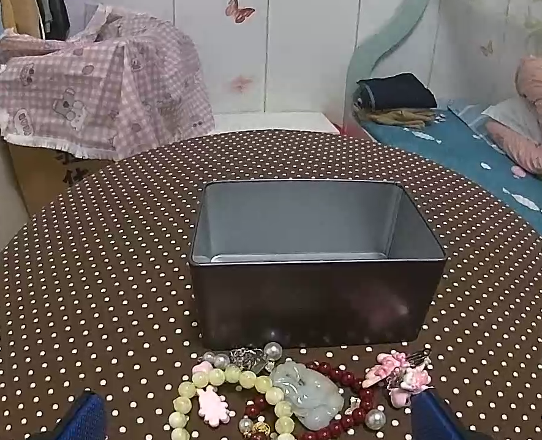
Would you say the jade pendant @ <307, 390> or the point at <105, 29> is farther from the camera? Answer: the point at <105, 29>
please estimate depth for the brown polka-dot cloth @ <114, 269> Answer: 0.295 meters
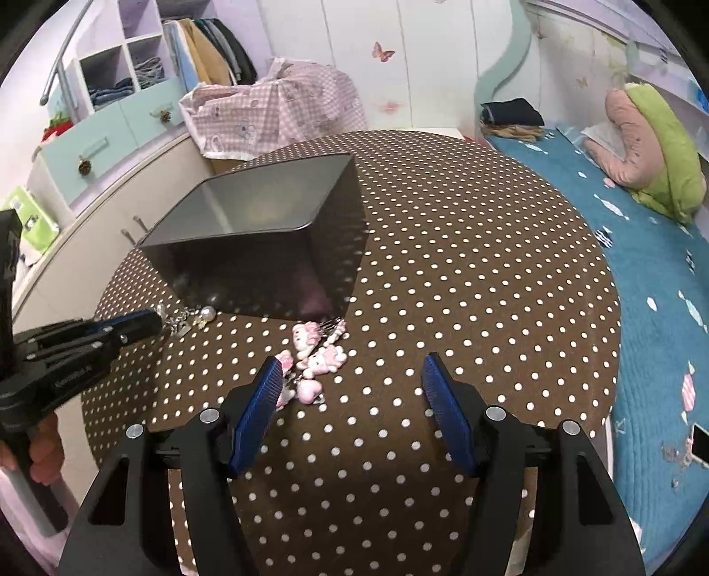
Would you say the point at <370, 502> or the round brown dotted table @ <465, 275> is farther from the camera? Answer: the round brown dotted table @ <465, 275>
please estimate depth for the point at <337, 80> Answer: 1.043 meters
